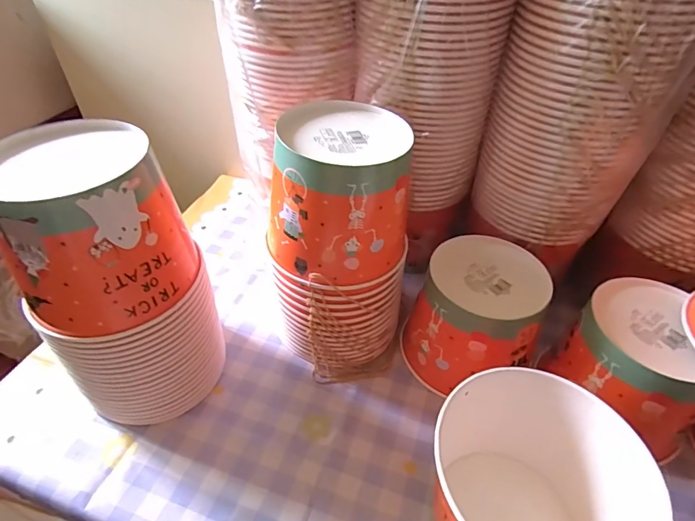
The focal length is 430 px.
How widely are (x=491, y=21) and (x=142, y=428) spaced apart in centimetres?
55.3

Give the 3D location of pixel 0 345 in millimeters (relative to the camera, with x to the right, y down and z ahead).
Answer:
(-601, 146, 747)

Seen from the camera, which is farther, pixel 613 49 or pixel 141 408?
pixel 141 408

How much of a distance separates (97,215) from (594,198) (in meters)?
0.482

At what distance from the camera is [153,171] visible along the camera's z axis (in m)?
0.370

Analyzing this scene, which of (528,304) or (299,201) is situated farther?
(528,304)

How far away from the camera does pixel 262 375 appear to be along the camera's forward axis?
0.530 m

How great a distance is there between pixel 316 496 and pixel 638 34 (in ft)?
1.662

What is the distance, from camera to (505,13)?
428 millimetres

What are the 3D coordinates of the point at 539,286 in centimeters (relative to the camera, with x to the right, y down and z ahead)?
(20.8, 2.8, 46.8)

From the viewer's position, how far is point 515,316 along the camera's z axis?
0.436 m

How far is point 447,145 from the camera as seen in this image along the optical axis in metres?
0.517

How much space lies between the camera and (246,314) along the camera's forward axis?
1.988 feet

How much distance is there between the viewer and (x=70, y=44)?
957 mm

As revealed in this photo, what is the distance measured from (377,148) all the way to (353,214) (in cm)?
7.0

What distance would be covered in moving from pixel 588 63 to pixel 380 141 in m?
0.199

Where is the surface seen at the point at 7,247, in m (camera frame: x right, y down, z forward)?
(-0.262, -0.010, 0.332)

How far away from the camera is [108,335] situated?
382 mm

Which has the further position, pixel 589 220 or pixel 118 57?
pixel 118 57

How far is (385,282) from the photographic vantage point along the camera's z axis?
47.8 cm

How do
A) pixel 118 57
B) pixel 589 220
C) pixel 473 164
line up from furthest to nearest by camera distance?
pixel 118 57, pixel 473 164, pixel 589 220

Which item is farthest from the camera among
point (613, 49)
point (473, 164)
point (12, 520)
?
point (12, 520)

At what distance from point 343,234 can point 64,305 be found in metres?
0.246
